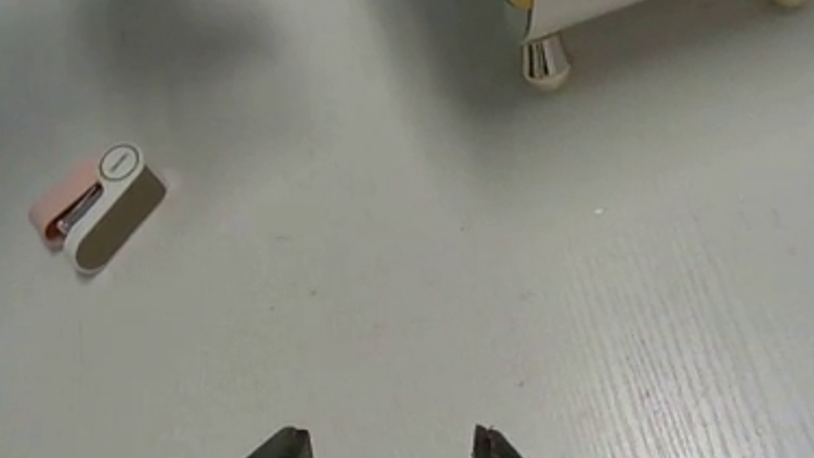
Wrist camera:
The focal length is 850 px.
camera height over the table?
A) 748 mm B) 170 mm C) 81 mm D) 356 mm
D)
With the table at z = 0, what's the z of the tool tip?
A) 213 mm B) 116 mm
A)
